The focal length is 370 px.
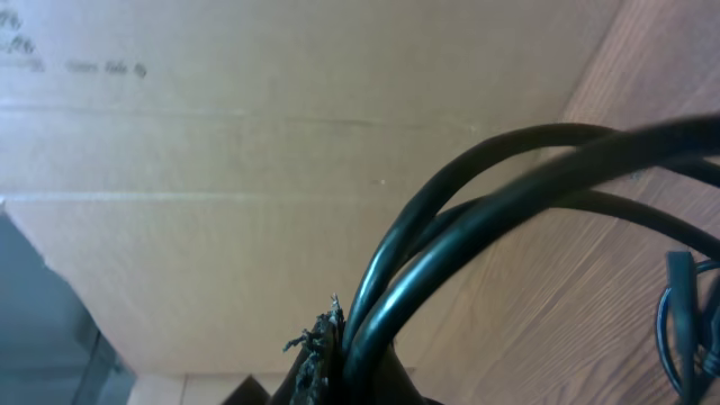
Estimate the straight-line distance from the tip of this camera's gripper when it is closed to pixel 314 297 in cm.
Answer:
68.2

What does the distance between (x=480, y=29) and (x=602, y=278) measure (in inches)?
12.35

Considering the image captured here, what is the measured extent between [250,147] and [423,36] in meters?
0.250

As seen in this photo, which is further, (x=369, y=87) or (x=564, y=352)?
(x=564, y=352)

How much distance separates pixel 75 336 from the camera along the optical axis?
11.131ft

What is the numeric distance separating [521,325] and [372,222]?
0.928 ft

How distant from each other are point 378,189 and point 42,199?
472mm

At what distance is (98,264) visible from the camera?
0.612 meters

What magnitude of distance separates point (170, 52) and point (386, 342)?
409mm

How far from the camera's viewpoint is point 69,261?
0.601 m

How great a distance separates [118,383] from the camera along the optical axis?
347.1 cm

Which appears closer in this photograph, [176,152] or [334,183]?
[176,152]

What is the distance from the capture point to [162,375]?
1081 millimetres

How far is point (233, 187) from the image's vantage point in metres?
0.518

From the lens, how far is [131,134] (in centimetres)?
44.1

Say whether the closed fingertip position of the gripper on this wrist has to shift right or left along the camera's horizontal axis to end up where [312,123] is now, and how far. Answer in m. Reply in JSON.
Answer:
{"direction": "left", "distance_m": 0.056}

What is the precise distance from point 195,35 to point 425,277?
15.50 inches

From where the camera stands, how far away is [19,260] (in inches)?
106.91

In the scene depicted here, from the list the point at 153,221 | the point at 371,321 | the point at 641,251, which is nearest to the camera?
the point at 371,321

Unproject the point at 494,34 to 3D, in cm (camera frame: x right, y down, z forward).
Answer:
(15.2, -18.5, 40.3)

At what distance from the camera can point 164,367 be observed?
3.077 feet

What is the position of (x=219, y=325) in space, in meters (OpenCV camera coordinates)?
(-0.303, 0.275, 0.801)

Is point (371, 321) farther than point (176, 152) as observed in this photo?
No

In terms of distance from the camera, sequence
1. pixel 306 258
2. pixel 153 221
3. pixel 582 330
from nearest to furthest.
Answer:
pixel 582 330, pixel 153 221, pixel 306 258

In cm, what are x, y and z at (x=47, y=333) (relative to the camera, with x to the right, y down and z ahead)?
(-280.0, 120.2, 327.3)

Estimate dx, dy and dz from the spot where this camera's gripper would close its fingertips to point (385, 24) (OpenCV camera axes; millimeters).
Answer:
(30, -221, 288)

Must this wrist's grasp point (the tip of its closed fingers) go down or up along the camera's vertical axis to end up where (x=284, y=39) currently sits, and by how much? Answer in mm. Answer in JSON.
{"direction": "up", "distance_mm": 204}
